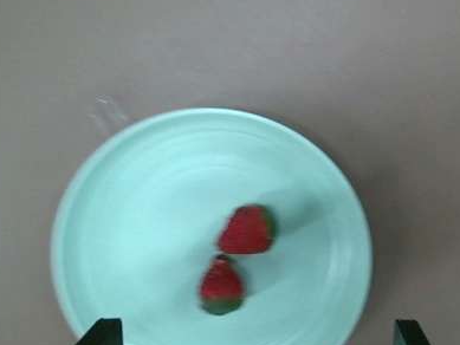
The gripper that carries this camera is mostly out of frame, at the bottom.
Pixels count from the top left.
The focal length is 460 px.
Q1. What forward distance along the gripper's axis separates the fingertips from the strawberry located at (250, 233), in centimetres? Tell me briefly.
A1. Still 11.6 cm.

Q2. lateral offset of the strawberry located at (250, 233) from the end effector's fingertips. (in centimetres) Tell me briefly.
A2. Close to 1.3 cm to the left.

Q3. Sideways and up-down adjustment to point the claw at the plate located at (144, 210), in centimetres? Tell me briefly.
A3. You'd go 8.5 cm to the left and 1.4 cm up.

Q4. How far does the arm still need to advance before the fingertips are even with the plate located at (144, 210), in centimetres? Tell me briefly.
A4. Estimated 14.0 cm.

